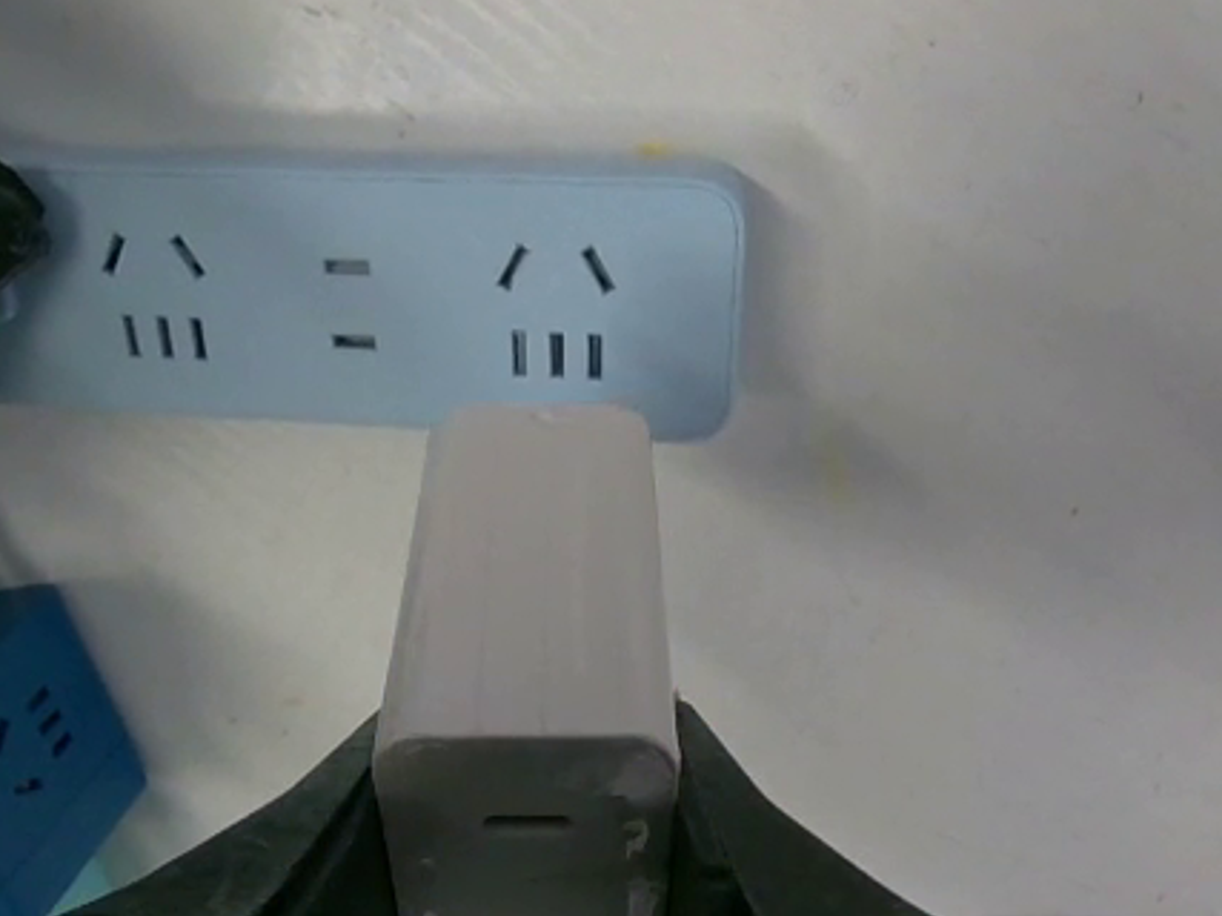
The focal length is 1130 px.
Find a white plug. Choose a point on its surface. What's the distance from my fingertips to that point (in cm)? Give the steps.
Where the fingertips would meet: at (540, 718), depth ≈ 14.9 cm
White plug: at (530, 734), depth ≈ 10.2 cm
Ahead = object depth − fingertip depth = 10.2 − 14.9 = -4.7 cm
Right of the fingertips ≈ 0.1 cm
Down from the fingertips ≈ -0.4 cm
Total distance = √(ahead² + right² + down²) = √((-4.7)² + 0.1² + (-0.4)²) = 4.7 cm
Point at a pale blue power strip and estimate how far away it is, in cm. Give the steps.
Pixel: (250, 284)
Opposite edges: (38, 269), (742, 303)
Span in pixels = √((742 − 38)² + (303 − 269)²) = 705 px
Real span ≈ 11.9 cm
Distance = focal length × real span ÷ span in pixels = 1130 × 11.9 ÷ 705 = 19.1 cm
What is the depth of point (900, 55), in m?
0.178
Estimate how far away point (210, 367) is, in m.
0.196
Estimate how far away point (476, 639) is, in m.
0.111
